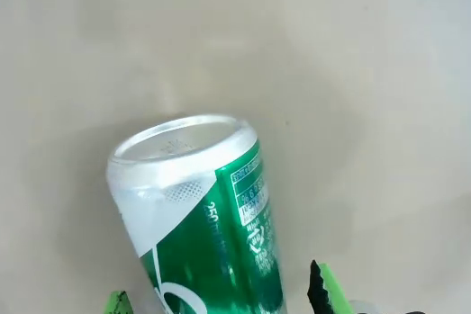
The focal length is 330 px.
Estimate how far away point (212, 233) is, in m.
0.092
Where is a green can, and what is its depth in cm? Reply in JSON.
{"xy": [187, 183], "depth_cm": 8.5}
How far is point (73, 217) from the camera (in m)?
0.140
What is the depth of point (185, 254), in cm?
9.5
